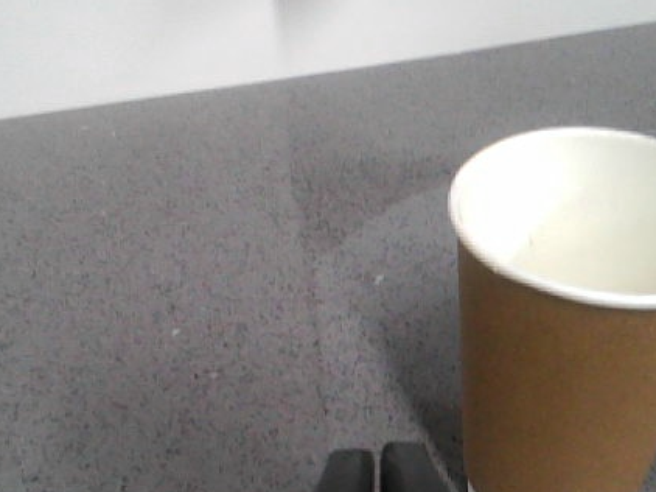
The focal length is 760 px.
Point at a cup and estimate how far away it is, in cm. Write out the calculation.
Location: (608, 243)
Edge pixels: (468, 481), (652, 138)
Size in pixels = sqrt((652 - 468)**2 + (481 - 138)**2) = 389 px
Real size ~ 13.0 cm
Distance = focal length * real size / size in pixels = 760 * 13.0 / 389 = 25.4 cm
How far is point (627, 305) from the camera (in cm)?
18.6
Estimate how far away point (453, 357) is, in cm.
34.1
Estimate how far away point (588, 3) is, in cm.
61.3
